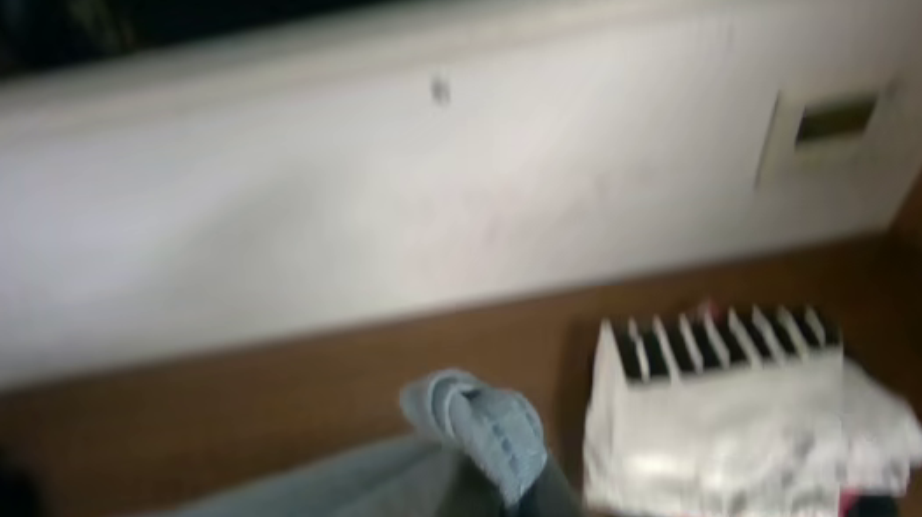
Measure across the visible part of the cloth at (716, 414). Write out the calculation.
True size ≈ 33.2 cm
Edges: (590, 406), (921, 428)
Apparent size = √((921 − 590)² + (428 − 406)²) = 332 px
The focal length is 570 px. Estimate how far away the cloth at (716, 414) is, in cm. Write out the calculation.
Distance from the camera = focal length × true size ÷ apparent size = 570 × 33.2 ÷ 332 = 57.0 cm
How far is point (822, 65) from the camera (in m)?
0.569
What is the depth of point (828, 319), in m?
0.656
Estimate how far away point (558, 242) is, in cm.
72.0
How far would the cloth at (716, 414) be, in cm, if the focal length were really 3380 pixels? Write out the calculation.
Distance from the camera = focal length × true size ÷ apparent size = 3380 × 33.2 ÷ 332 = 338.0 cm
